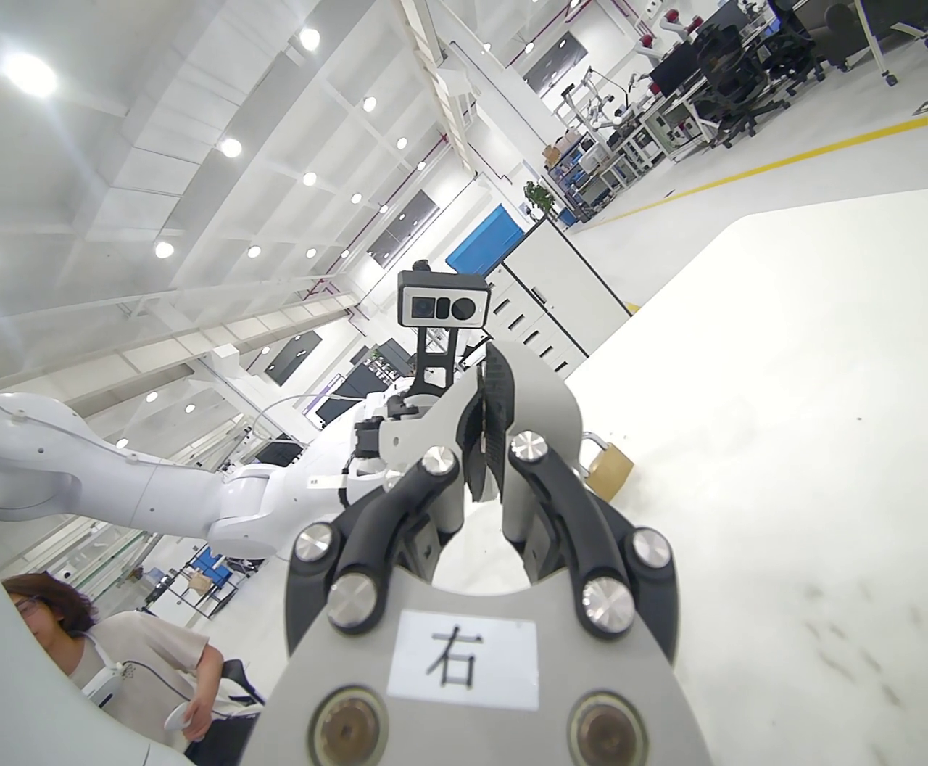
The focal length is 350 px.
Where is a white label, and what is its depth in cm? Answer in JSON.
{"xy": [446, 658], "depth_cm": 5.2}
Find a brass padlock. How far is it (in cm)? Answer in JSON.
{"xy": [610, 466], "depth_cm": 31.0}
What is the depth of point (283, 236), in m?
4.556
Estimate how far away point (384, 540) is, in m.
0.069
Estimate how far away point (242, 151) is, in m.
3.087
